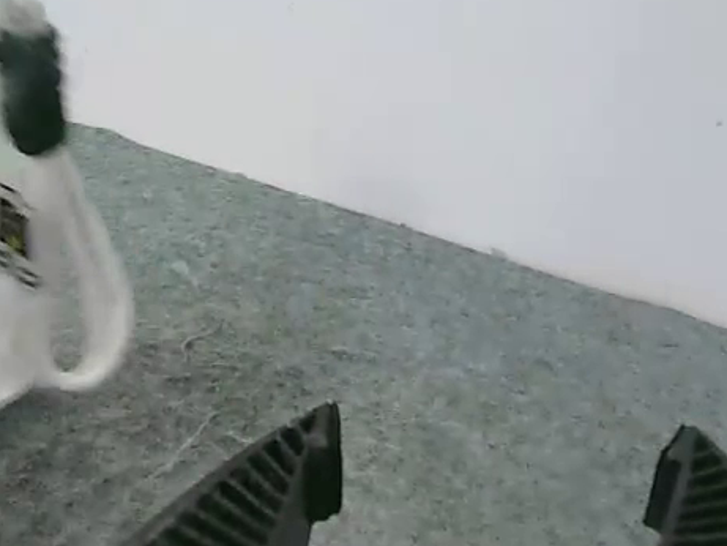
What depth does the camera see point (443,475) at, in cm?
31.9
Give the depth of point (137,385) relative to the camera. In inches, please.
13.5
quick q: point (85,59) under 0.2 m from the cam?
no
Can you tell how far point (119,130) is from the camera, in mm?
532
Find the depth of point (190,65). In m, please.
0.482
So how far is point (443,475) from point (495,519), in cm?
3.0
